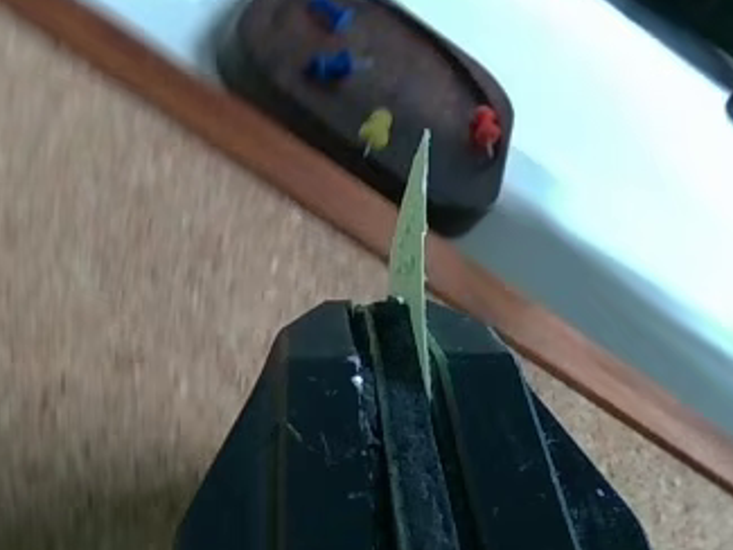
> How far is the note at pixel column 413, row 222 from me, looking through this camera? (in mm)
113
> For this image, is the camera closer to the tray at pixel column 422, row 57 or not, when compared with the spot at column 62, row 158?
No.
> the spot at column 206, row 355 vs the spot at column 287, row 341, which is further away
spot at column 206, row 355
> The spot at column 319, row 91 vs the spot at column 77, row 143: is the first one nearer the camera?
No.
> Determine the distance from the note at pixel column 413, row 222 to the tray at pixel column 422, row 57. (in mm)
195
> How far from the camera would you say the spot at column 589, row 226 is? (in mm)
307
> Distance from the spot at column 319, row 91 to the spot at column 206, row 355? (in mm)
104
